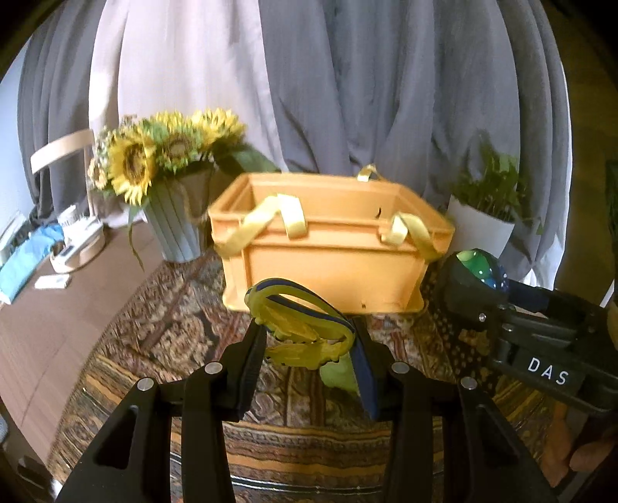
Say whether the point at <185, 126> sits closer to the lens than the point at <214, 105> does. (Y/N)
Y
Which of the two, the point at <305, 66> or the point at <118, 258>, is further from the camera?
the point at <118, 258>
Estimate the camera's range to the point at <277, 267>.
approximately 28.5 centimeters
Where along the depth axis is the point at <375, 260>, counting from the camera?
approximately 28.0 centimeters
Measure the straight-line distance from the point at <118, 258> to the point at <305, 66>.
approximately 53.9 centimeters
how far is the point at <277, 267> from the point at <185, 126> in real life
approximately 23.5 centimeters
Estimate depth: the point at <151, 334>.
approximately 26.1 centimeters
